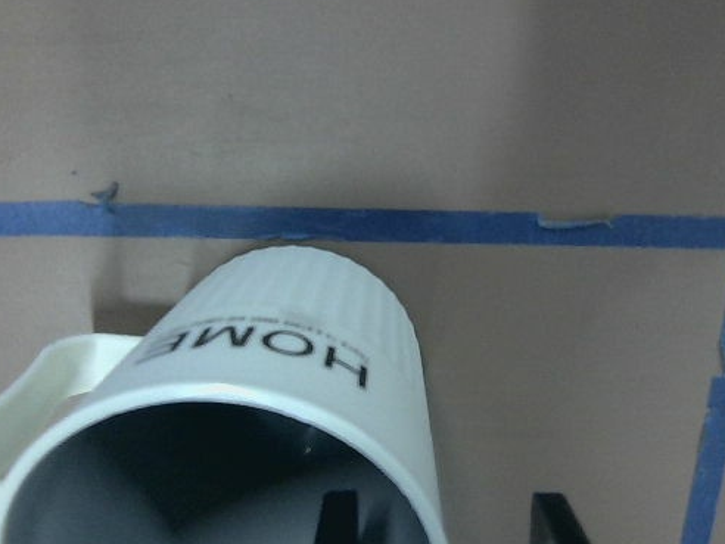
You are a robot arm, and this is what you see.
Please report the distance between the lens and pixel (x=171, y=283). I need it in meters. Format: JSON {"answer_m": 0.208}
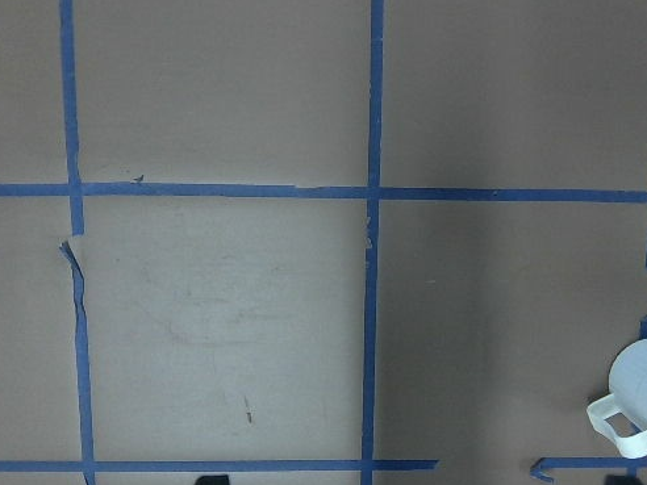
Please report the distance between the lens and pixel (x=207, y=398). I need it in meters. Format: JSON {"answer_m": 0.524}
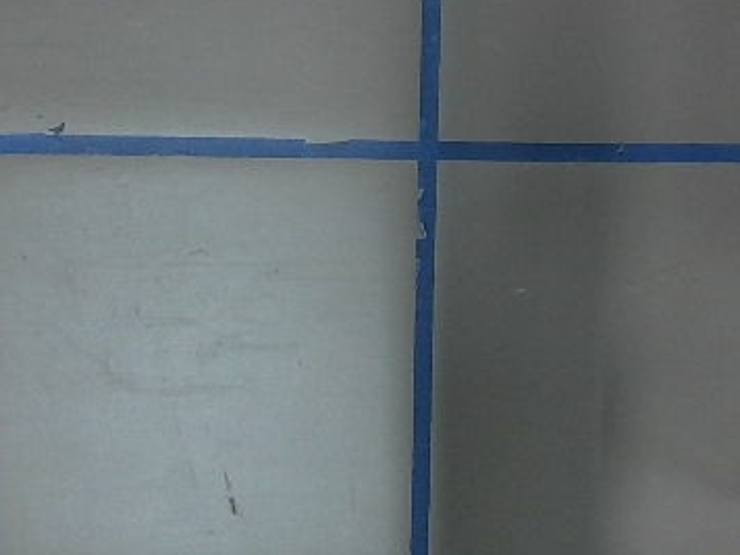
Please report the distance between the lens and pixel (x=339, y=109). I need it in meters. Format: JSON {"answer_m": 0.496}
